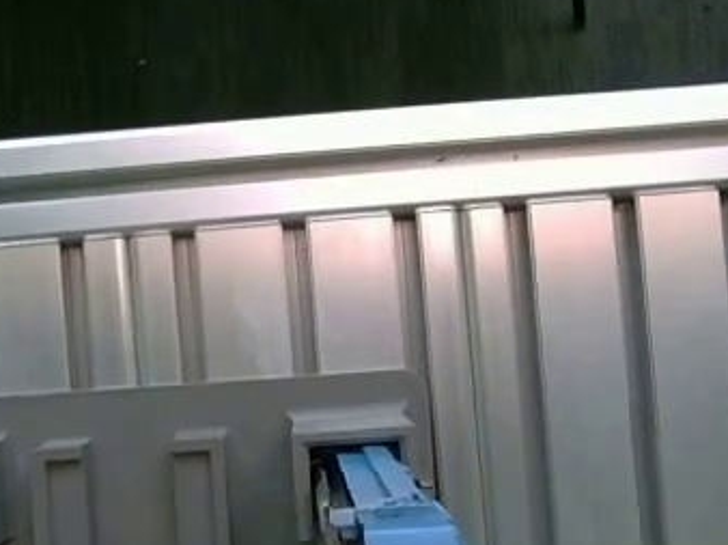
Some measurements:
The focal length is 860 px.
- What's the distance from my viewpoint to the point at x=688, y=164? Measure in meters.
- About 0.316 meters from the camera.
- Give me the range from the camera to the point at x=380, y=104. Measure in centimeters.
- Somewhere near 114.5 centimeters.
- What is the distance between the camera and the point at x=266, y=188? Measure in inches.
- I'd estimate 12.0 inches.
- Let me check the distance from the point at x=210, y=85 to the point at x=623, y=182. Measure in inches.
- Roughly 35.1 inches.
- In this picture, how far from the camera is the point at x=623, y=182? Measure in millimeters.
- Close to 314 millimeters.
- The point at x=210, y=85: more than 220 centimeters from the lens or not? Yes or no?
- no
